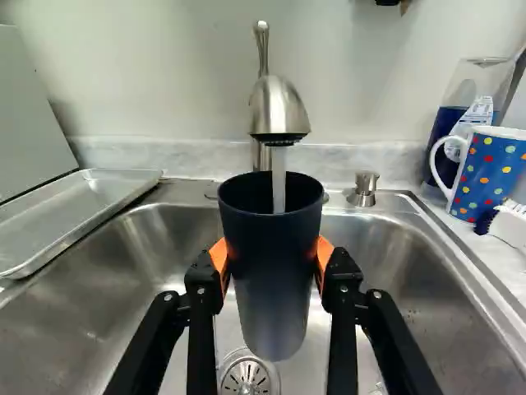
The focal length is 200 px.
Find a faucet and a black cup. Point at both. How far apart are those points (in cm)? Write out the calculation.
Faucet: at (280, 123), depth: about 14.7 cm
Black cup: at (271, 247), depth: about 12.1 cm
Offset in the image plane: about 8.7 cm
Depth offset = 14.7 - 12.1 = 2.6 cm
Distance = sqrt(offset in the image plane^2 + depth offset^2) = sqrt(8.7^2 + 2.6^2) = 9.1 cm
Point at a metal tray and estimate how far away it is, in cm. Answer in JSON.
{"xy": [48, 218], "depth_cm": 36.1}
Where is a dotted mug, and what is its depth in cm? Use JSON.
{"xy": [491, 150], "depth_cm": 26.9}
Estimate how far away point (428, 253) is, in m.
0.291
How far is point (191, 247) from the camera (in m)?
0.434
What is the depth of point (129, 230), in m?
0.376
